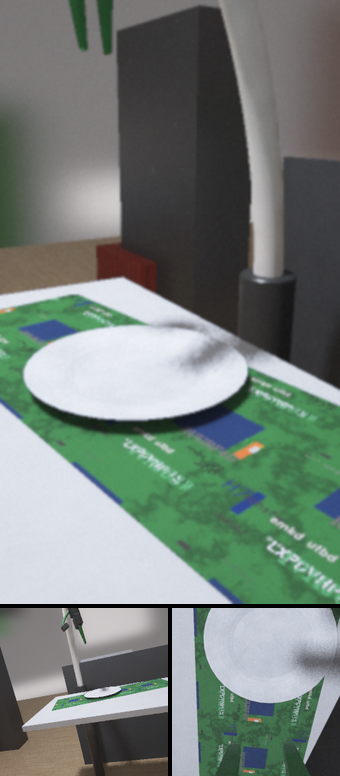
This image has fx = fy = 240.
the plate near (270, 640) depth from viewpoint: 41.0 cm
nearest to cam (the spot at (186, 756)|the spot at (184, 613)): the spot at (184, 613)
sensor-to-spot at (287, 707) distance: 47.8 cm
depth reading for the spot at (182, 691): 47.2 cm
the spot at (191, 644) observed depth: 42.5 cm
